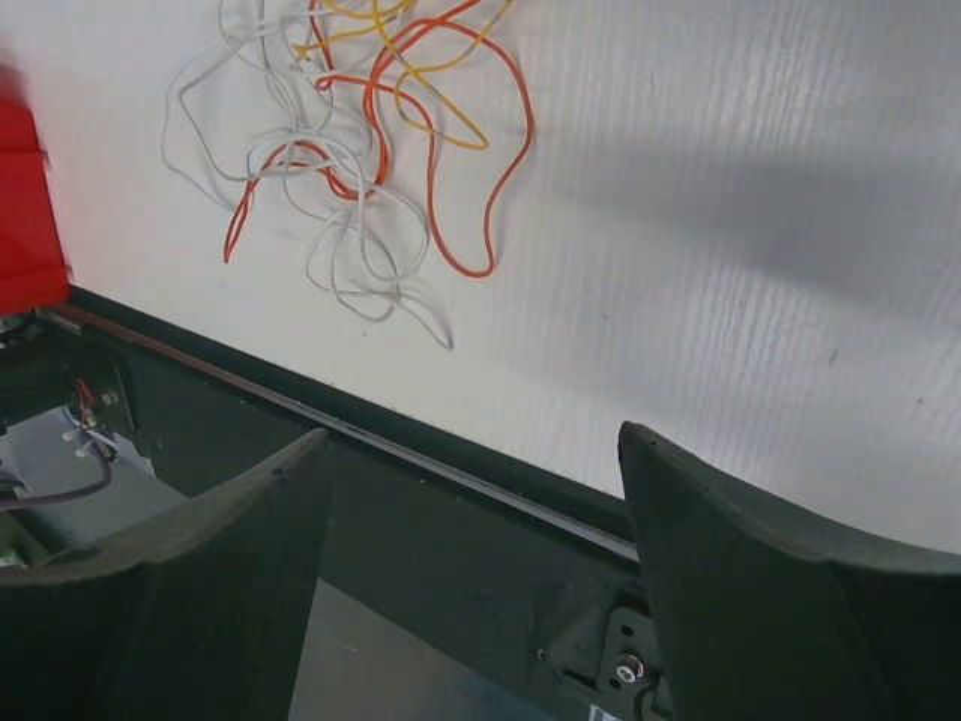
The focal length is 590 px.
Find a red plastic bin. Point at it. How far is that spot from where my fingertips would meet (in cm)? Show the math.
Where the fingertips would meet: pixel (476, 437), depth ≈ 14.9 cm
Red plastic bin: pixel (32, 259), depth ≈ 43.6 cm
Ahead = object depth - fingertip depth = 43.6 - 14.9 = 28.7 cm
Right of the fingertips ≈ -33.7 cm
Down from the fingertips ≈ -10.0 cm
Total distance = √(ahead² + right² + down²) = √(28.7² + (-33.7)² + (-10.0)²) = 45.4 cm
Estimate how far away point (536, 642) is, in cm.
32.2
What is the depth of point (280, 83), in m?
0.272
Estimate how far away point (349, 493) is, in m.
0.363
